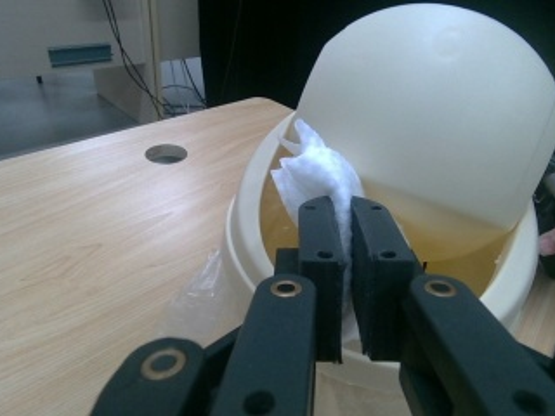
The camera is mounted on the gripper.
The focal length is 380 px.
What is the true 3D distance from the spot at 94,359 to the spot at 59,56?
1440 mm
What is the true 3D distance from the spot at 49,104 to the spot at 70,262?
1974 mm
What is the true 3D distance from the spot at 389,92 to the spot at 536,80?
48 mm
